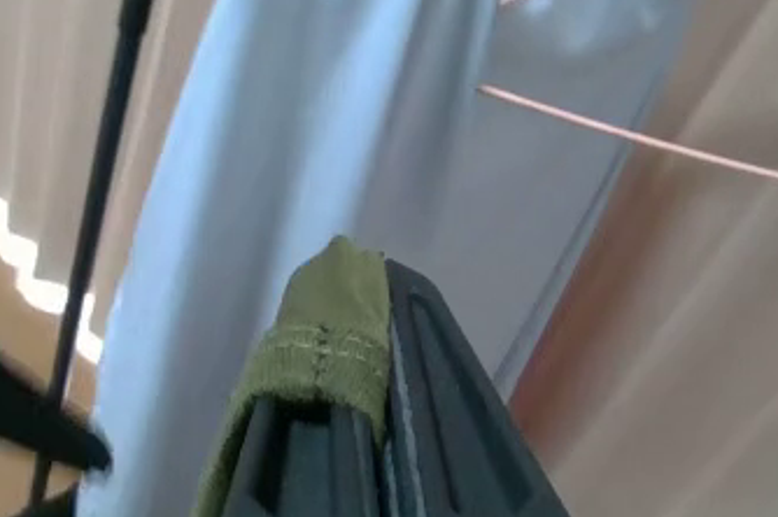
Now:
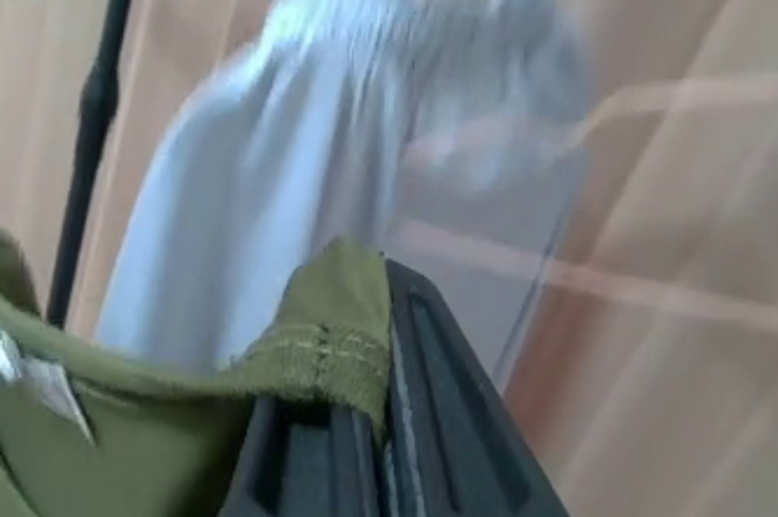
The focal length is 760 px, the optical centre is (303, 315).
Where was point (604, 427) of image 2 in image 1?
[672, 327]
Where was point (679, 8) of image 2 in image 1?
out of view
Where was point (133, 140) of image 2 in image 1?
[183, 5]
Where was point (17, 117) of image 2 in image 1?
out of view
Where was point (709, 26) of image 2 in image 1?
out of view
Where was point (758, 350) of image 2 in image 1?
out of view
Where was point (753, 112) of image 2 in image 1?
out of view
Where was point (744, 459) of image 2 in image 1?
out of view
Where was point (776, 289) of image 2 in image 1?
out of view
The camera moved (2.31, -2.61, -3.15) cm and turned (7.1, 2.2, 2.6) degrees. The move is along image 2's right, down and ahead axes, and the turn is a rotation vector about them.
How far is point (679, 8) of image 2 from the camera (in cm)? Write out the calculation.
Match in image 1: out of view, so can't triangulate
Depth by eye: about 59.2 cm
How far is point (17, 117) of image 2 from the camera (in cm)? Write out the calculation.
Match in image 1: out of view, so can't triangulate
Depth by eye: about 108.0 cm
